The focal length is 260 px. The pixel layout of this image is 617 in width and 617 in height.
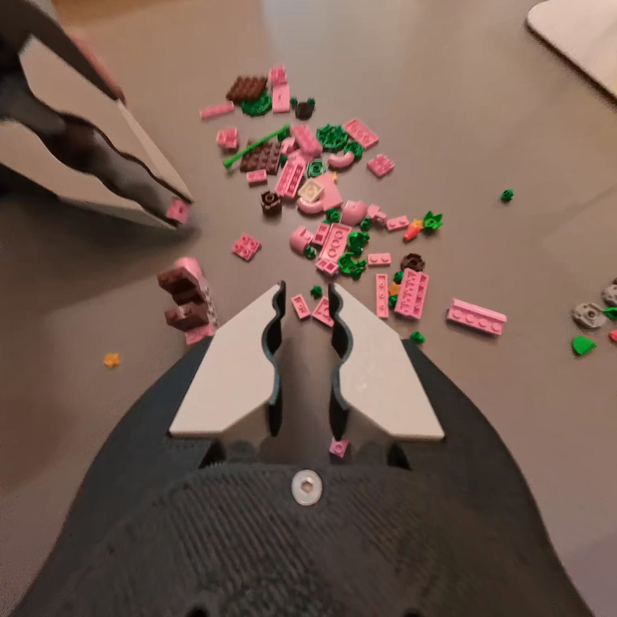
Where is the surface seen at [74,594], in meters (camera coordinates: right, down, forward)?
(-0.034, 0.042, 0.038)

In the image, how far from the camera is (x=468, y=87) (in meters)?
0.238

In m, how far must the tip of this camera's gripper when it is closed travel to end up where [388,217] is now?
0.096

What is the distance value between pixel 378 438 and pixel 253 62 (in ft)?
1.159

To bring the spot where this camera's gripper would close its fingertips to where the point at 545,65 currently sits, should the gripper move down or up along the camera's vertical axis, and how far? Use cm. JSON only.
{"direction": "up", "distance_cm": 21.3}

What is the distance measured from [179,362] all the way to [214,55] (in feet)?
1.124

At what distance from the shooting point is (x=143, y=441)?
0.061 m

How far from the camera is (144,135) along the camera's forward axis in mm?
164

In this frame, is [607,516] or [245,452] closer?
[245,452]

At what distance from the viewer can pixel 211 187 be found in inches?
8.53

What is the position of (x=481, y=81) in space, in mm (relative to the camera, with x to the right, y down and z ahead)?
(161, -211, 240)

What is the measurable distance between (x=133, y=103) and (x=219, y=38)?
0.396 ft

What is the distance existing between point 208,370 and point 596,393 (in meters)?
0.219

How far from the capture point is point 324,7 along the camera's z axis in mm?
287

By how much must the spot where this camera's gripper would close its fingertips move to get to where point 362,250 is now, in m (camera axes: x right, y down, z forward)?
(0.040, -0.029, 0.039)

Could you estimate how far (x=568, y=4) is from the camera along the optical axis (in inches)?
10.30

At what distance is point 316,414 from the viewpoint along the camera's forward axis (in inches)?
6.22

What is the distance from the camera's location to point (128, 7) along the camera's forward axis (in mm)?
305

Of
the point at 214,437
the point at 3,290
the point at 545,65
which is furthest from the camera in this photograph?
the point at 545,65

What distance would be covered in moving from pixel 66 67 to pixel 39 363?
0.180 metres

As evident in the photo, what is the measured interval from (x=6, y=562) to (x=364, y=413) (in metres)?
0.224

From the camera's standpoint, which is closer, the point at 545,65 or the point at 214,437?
the point at 214,437

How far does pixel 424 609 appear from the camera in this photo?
1.46 inches

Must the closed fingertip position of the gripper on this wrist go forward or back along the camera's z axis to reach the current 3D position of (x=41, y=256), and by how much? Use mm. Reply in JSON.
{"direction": "forward", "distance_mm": 50}

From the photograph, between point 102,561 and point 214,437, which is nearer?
point 102,561

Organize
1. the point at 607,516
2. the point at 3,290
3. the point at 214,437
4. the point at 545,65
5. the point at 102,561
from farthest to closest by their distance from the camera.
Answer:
the point at 545,65 → the point at 3,290 → the point at 607,516 → the point at 214,437 → the point at 102,561

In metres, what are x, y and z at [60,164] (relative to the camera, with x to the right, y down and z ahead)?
(-0.147, -0.086, 0.154)
